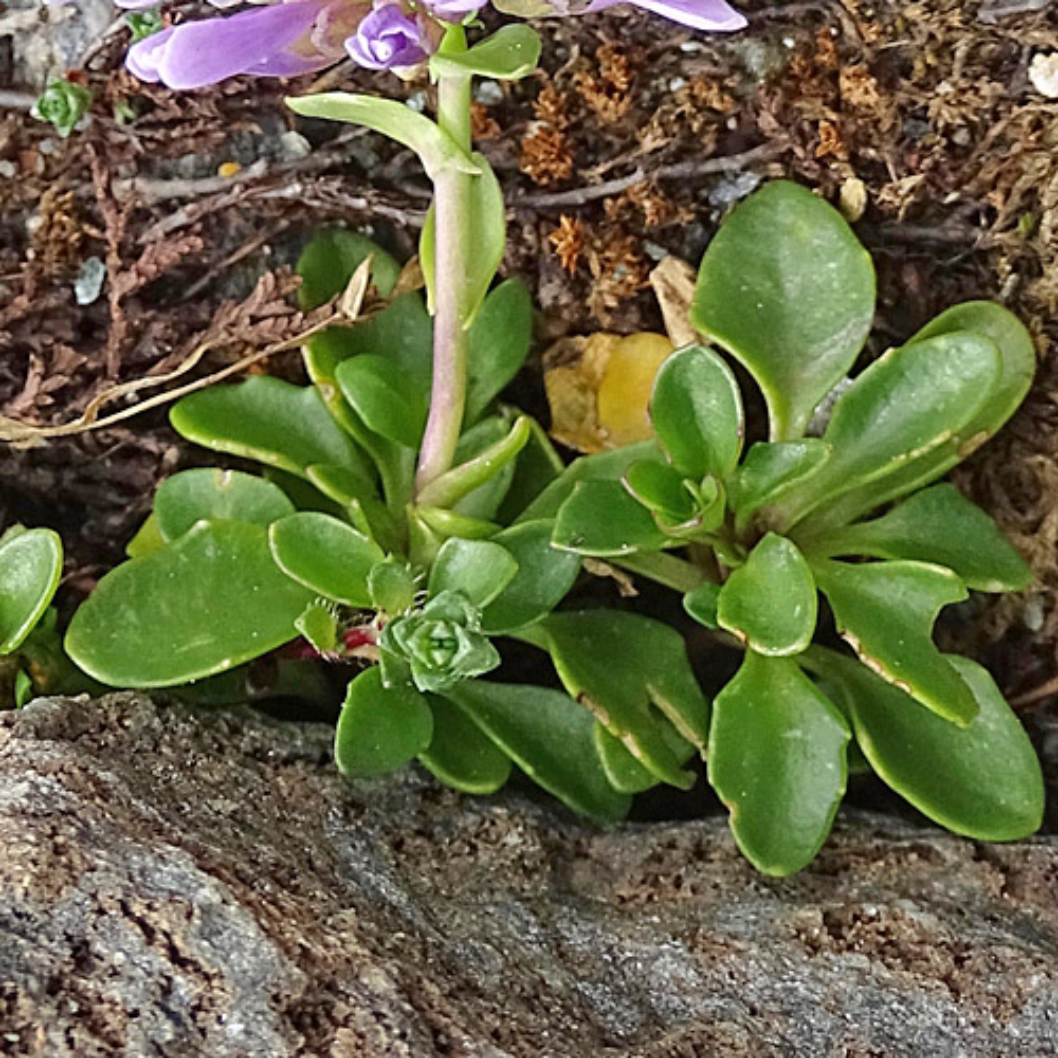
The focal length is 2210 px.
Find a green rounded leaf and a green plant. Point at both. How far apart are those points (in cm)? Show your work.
Green rounded leaf: pixel (788, 299), depth ≈ 13.2 cm
Green plant: pixel (815, 538), depth ≈ 13.2 cm
Difference across the image ≈ 1.4 cm
Depth difference = 13.2 - 13.2 = 0.0 cm
Total distance = sqrt(difference across the image^2 + depth difference^2) = sqrt(1.4^2 + 0.0^2) = 1.4 cm
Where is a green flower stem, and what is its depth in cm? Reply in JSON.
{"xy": [449, 284], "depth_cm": 12.1}
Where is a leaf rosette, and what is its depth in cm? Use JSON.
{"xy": [439, 644], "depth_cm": 11.8}
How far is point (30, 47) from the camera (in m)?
0.14
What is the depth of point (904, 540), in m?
0.13
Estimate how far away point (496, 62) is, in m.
0.11
